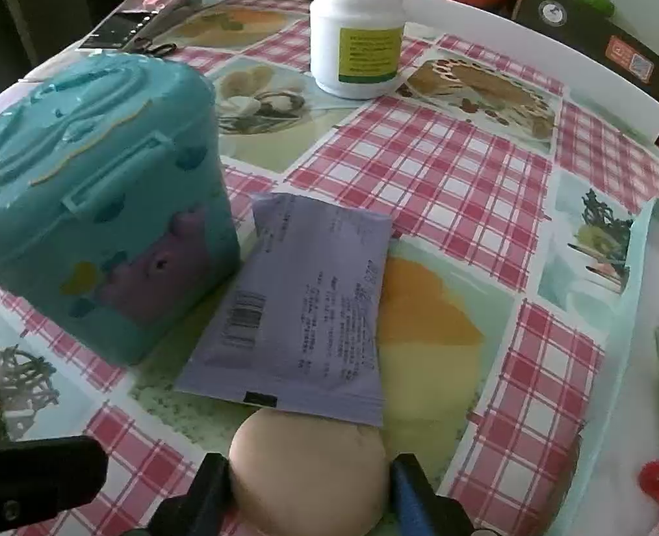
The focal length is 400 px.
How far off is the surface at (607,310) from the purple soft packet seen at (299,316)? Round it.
~15 centimetres.
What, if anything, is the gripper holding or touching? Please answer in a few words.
A smooth, rounded beige object
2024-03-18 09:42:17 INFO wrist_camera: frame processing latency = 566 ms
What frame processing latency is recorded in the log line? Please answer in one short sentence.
The recorded frame processing latency is 566 ms.
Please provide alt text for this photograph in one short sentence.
A gripper reaches over a table with a patterned covering, on which various household items are placed.
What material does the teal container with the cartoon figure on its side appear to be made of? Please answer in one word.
Plastic
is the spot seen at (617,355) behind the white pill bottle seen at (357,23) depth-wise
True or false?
False.
